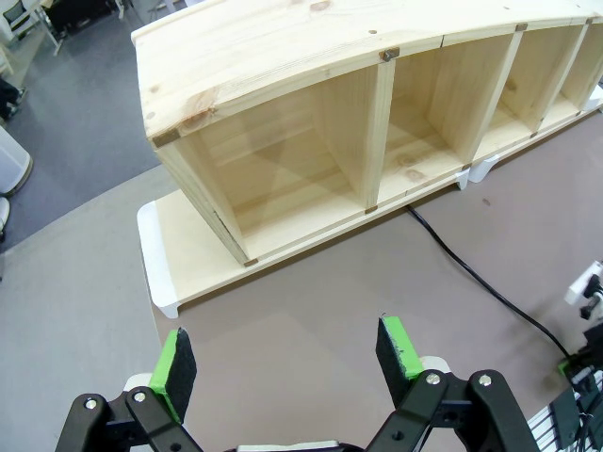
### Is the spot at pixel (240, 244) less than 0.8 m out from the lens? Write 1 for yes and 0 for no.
1

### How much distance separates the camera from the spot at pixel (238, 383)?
0.461 m.

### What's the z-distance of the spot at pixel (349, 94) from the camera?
0.373 m.

